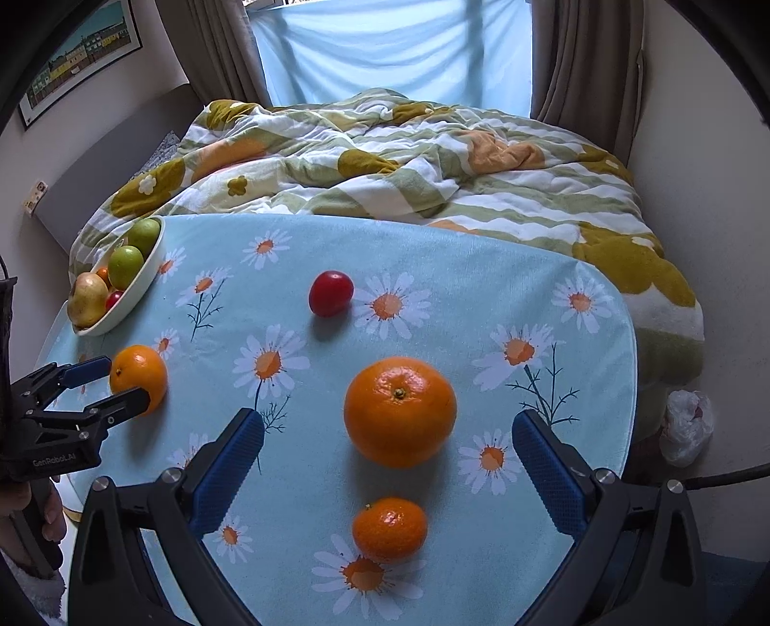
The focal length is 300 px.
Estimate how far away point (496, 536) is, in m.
0.13
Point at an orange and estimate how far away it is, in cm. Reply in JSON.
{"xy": [399, 403], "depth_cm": 13.2}
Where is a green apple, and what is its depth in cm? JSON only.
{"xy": [143, 235], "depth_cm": 26.5}
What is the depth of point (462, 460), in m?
0.15
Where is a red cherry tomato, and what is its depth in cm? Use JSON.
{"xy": [330, 296], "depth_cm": 20.2}
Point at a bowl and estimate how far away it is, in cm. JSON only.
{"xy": [140, 283], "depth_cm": 24.2}
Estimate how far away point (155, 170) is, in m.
0.68
